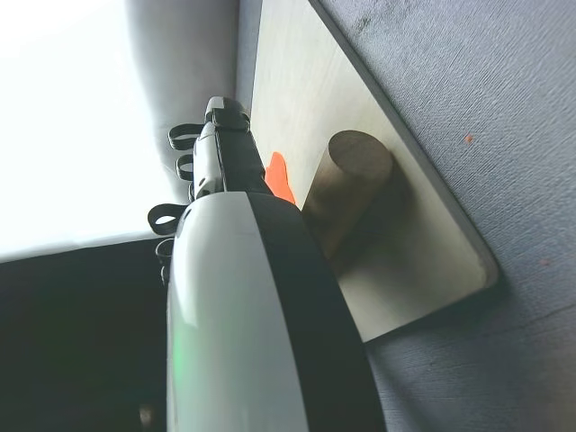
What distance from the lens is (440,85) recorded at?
0.093m

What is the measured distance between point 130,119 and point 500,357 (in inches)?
15.69

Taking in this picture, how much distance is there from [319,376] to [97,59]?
0.359 metres

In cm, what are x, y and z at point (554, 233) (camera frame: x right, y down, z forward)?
(6.7, -0.2, 7.2)

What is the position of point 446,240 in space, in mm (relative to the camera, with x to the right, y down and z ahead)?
(51, 0, 97)

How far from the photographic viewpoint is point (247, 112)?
0.958 ft

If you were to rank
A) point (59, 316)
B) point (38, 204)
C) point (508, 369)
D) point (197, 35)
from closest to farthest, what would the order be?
point (508, 369) < point (197, 35) < point (38, 204) < point (59, 316)

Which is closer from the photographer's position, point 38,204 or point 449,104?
point 449,104

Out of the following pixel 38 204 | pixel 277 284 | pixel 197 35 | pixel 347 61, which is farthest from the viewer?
pixel 38 204

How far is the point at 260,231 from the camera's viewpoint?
7.0cm

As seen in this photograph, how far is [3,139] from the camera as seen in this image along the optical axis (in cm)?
30.2

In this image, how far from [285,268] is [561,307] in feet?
0.247

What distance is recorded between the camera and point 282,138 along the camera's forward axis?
0.210m

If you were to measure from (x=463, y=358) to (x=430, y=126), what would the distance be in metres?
0.088

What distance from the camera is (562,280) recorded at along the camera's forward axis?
72mm

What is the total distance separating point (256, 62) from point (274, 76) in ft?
0.144

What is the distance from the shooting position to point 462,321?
0.343 feet

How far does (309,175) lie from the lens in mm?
182

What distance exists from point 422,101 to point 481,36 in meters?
0.026

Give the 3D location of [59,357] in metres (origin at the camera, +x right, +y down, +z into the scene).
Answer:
(-0.443, 0.219, 0.504)

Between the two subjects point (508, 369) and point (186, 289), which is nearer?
point (186, 289)

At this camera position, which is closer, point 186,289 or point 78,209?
point 186,289

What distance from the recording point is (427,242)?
0.105m
